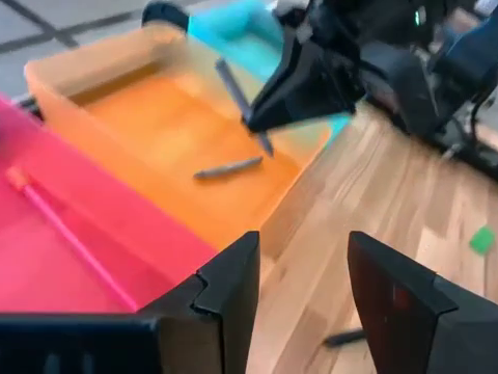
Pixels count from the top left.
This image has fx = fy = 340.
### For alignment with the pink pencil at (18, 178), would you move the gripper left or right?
Left

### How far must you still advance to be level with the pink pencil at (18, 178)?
17.6 cm

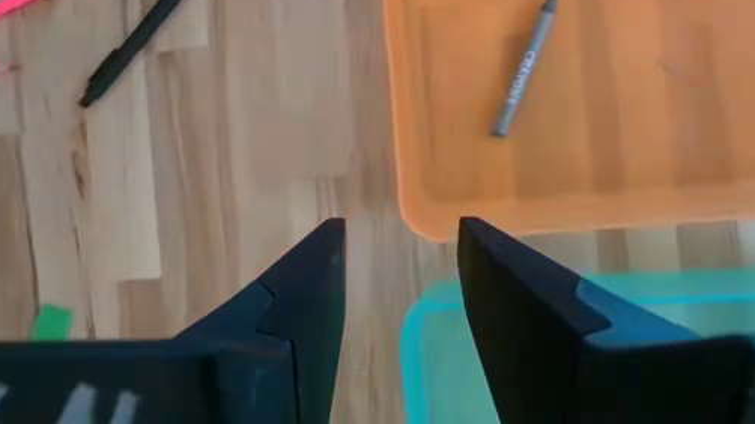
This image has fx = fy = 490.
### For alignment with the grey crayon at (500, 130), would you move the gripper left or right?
Right

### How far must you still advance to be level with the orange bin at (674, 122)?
16.9 cm

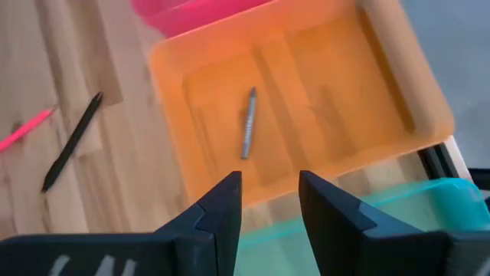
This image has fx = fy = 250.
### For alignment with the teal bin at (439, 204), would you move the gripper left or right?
Right

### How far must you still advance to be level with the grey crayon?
19.4 cm

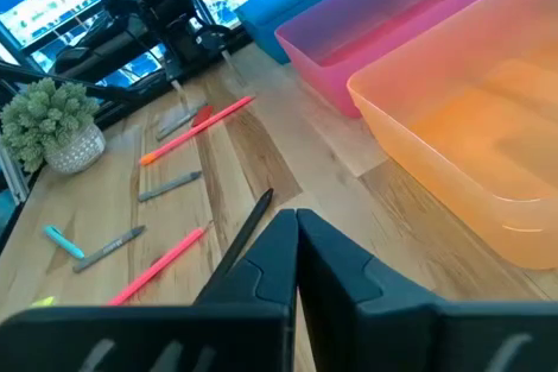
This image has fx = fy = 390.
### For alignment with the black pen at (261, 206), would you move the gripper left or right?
Left

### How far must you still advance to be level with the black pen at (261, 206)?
21.7 cm

